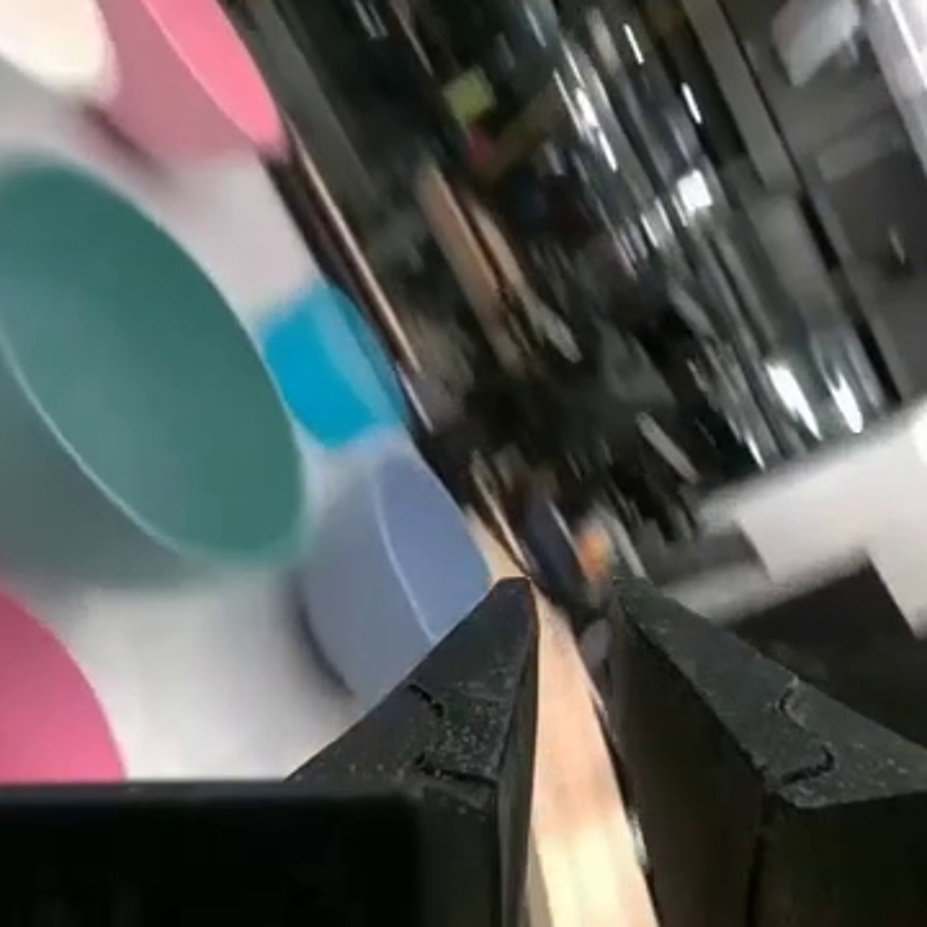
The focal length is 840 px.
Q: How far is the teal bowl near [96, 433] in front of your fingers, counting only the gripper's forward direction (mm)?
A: 219
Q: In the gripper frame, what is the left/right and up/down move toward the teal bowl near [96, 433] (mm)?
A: 171 to the left, then 43 down
